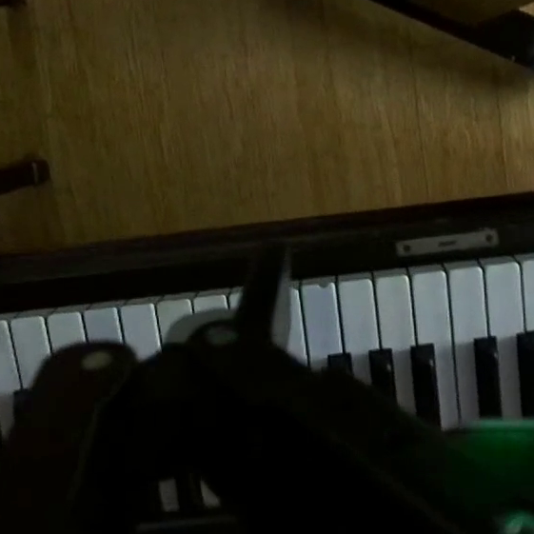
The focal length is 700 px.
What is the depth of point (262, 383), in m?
0.102
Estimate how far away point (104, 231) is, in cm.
121.0
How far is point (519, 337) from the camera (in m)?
0.449
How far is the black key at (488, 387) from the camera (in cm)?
47.3
